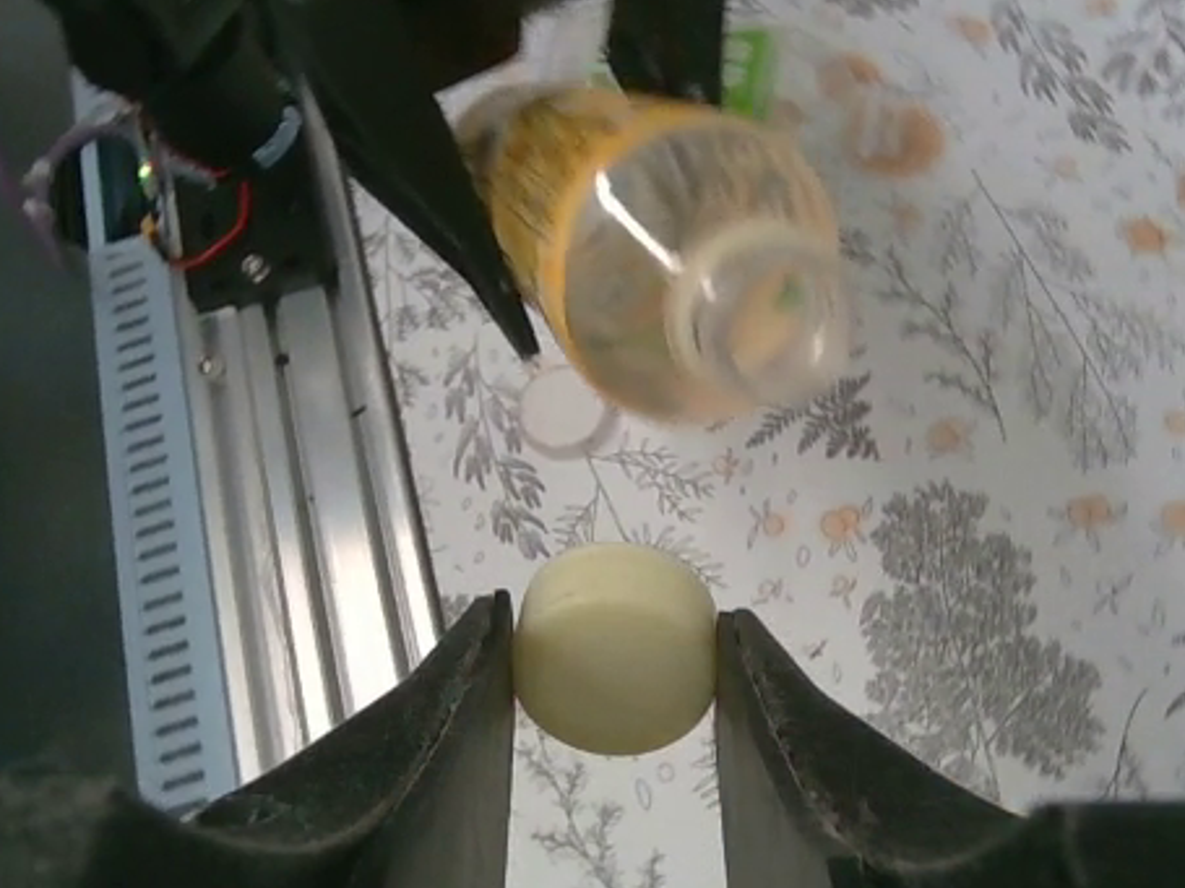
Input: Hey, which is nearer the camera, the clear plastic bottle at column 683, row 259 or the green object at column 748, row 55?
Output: the clear plastic bottle
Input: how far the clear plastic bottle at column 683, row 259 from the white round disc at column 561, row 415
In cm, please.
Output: 25.2 centimeters
